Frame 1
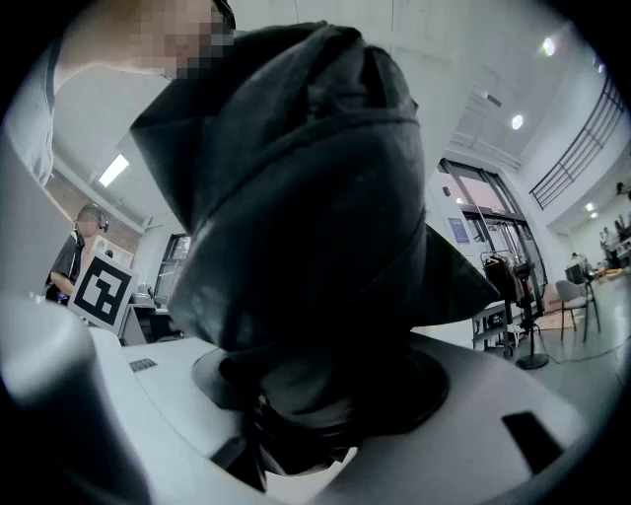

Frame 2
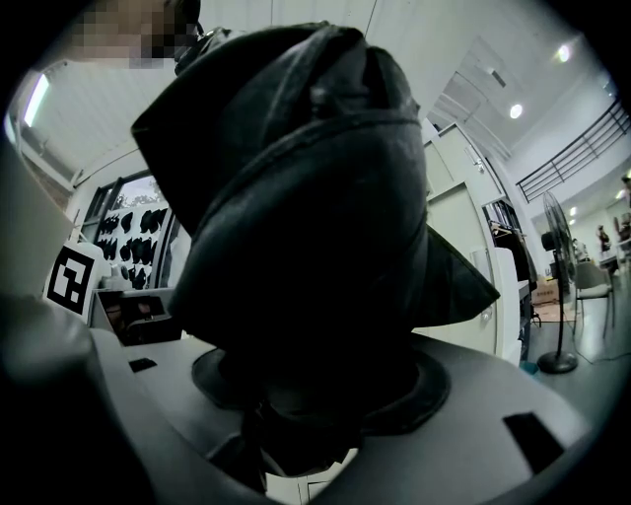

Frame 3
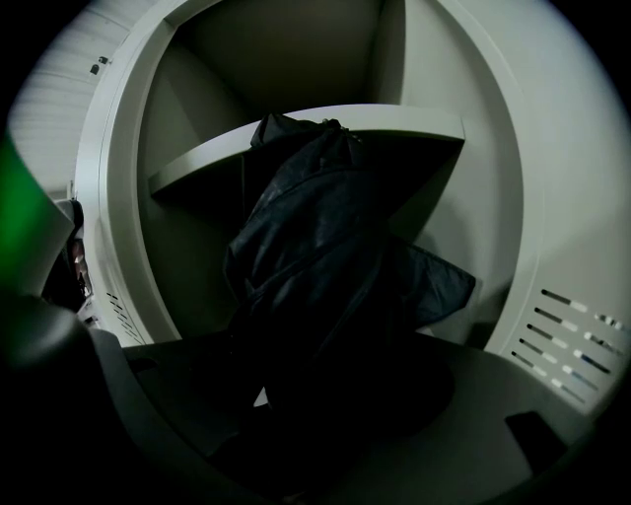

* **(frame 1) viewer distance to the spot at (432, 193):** 2.11 m
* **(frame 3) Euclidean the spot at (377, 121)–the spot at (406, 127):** 0.02 m
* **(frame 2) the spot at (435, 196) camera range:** 0.29 m
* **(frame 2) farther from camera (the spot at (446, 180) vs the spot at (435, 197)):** The spot at (446, 180)
